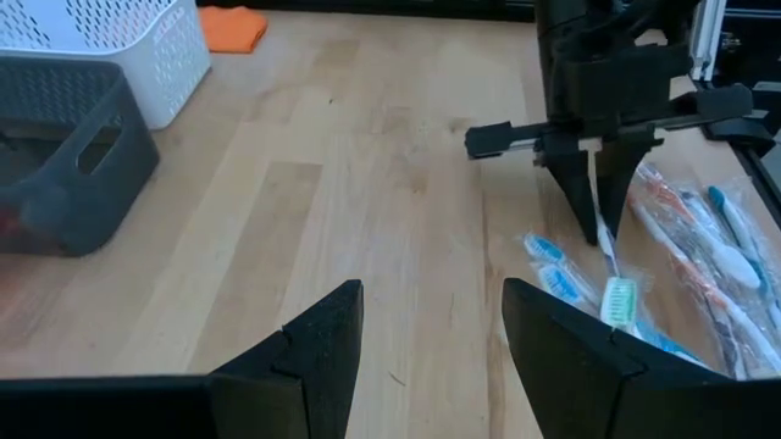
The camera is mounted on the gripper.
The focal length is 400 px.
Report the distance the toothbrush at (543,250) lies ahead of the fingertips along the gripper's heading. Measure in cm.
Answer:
17.3 cm
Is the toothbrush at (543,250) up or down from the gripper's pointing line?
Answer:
down
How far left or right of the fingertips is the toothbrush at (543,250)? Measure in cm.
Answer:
10.1 cm to the right
